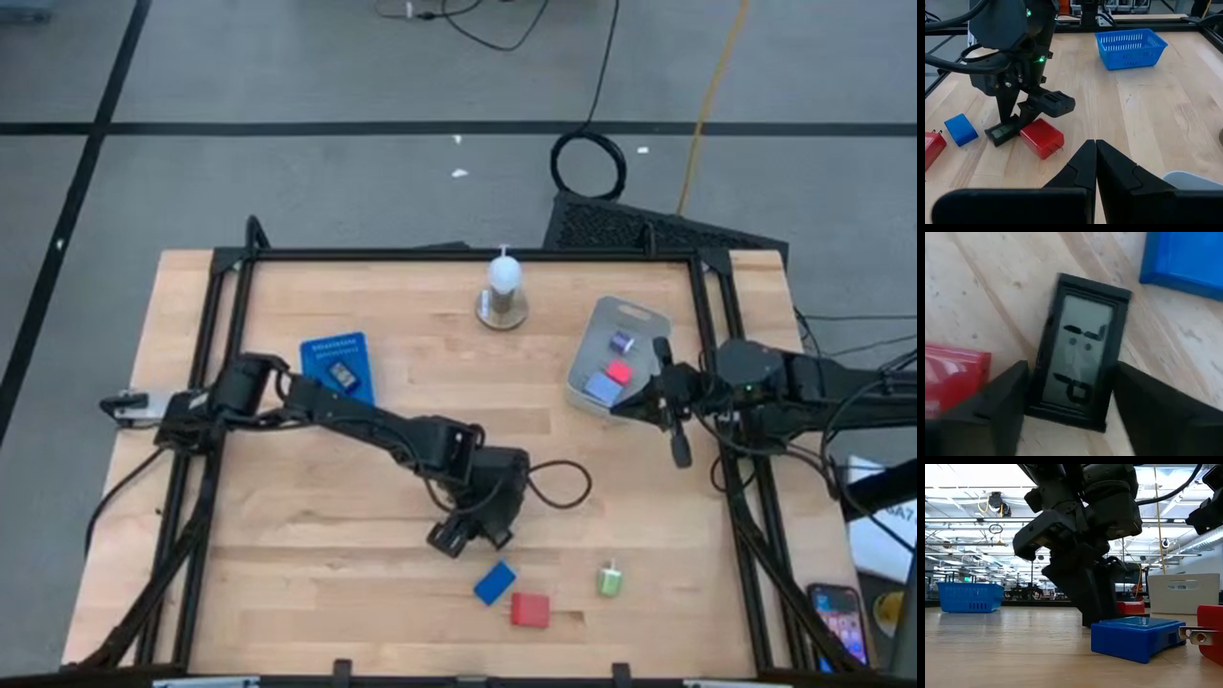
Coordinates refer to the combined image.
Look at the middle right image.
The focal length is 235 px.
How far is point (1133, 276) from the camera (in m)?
0.112
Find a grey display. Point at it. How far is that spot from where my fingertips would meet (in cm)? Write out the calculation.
Where the fingertips would meet: at (1068, 368), depth ≈ 11.0 cm
Grey display: at (1078, 351), depth ≈ 9.8 cm
Ahead = object depth − fingertip depth = 9.8 − 11.0 = -1.2 cm
Right of the fingertips ≈ 0.3 cm
Down from the fingertips ≈ -0.9 cm
Distance = √(ahead² + right² + down²) = √((-1.2)² + 0.3² + (-0.9)²) = 1.5 cm
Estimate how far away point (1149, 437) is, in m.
0.073
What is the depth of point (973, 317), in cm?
10.2
